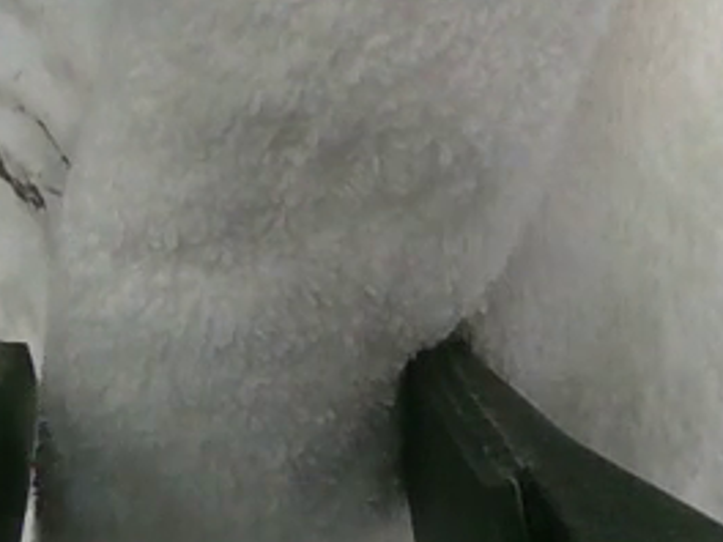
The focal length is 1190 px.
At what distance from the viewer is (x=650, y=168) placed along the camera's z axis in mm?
145

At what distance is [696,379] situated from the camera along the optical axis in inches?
6.01

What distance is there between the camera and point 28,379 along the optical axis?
0.438 ft

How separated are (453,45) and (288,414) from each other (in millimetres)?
48

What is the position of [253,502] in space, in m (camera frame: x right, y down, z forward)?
(-0.014, 0.028, 0.147)

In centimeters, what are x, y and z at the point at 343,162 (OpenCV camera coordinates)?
(-0.2, -1.2, 13.0)

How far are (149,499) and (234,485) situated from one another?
1.1cm

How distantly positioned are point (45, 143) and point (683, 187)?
0.083m

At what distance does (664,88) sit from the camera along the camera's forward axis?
0.142 metres

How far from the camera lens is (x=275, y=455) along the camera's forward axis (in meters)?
0.144

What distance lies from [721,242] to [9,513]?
3.49 inches

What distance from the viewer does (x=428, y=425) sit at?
12.4 cm

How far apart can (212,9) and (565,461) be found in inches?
2.29

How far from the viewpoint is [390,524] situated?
0.155 m

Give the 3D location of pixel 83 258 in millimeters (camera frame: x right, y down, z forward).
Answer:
(-33, -1, 137)

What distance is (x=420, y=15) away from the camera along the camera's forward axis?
123 millimetres

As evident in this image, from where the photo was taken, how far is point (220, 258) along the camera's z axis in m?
0.134
